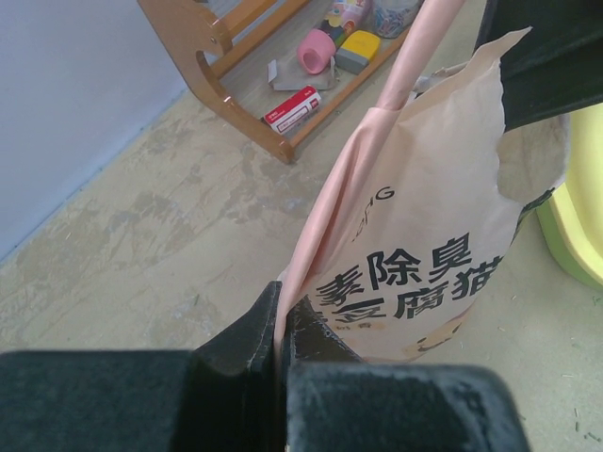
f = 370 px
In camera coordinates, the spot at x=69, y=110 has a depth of 42.8 cm.
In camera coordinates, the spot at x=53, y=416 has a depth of 3.1 cm.
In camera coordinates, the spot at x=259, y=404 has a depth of 7.0 cm.
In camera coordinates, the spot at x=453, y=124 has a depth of 12.4 cm.
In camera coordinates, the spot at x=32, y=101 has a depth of 39.4 cm.
